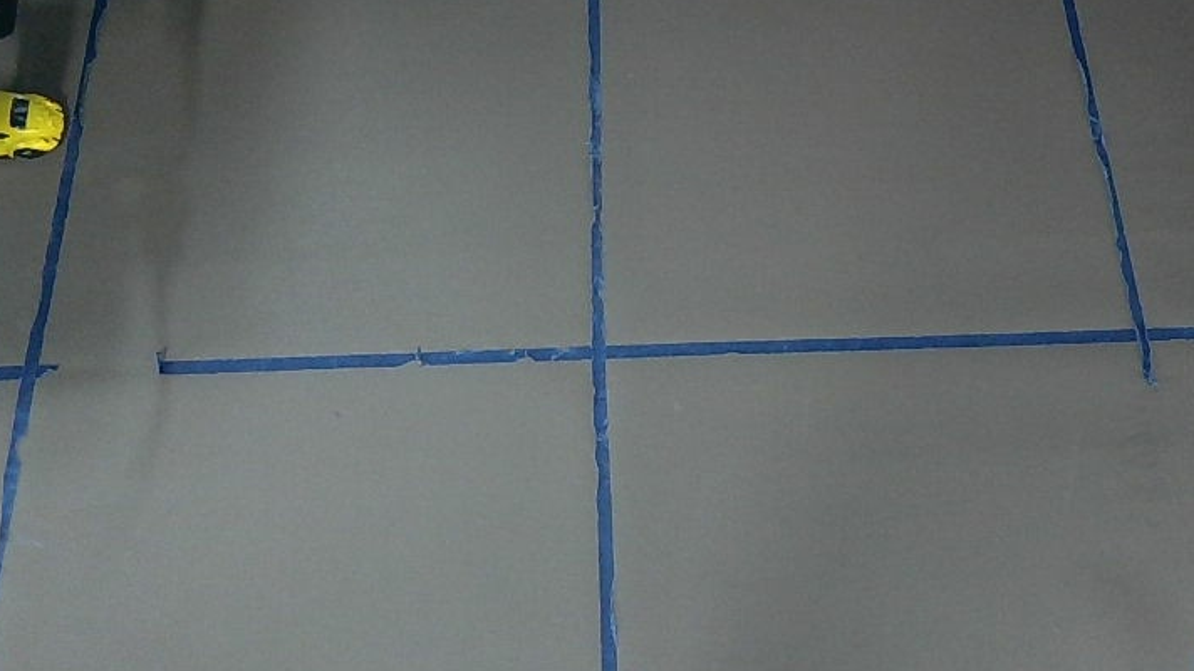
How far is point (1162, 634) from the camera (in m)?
0.766
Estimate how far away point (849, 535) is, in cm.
78.7
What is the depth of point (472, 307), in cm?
84.6
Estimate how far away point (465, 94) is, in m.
0.916
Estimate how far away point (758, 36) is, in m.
0.953
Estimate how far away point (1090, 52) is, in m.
0.961
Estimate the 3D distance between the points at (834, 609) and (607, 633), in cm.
15.1
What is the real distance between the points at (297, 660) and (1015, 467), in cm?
49.9
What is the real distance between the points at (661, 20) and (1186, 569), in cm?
56.3
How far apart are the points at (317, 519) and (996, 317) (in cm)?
50.1
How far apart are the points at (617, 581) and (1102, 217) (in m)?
0.457
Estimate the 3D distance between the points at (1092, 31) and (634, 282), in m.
0.444
